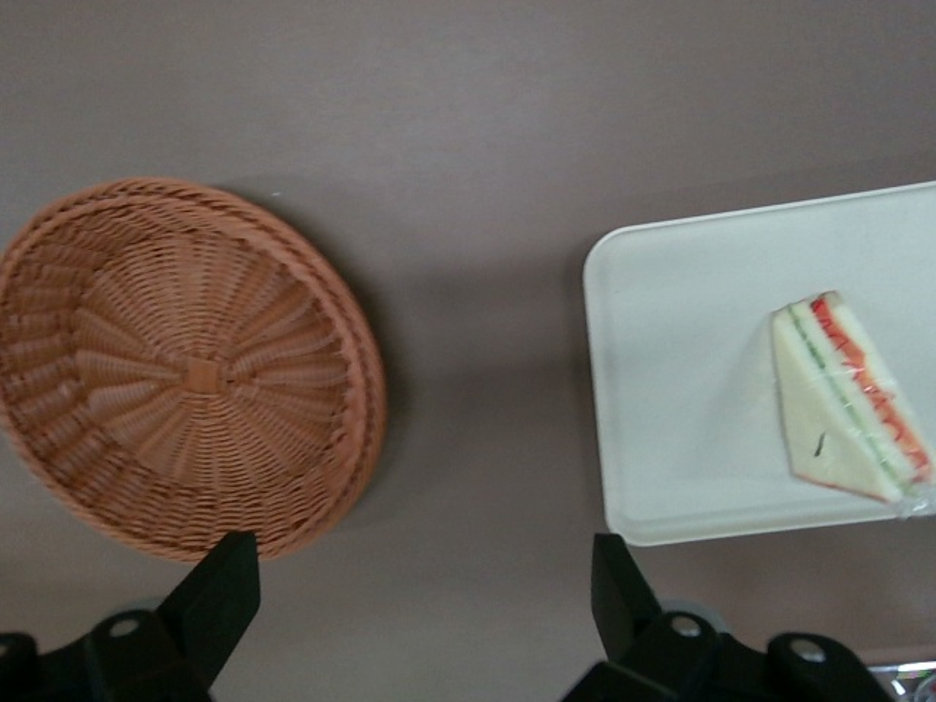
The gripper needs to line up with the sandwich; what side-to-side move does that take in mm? I'd say 261mm to the right.
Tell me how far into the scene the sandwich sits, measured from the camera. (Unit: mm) About 371mm.
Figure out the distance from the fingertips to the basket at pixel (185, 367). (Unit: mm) 349mm in a straight line.
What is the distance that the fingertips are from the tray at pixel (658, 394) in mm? Around 323mm to the tray.
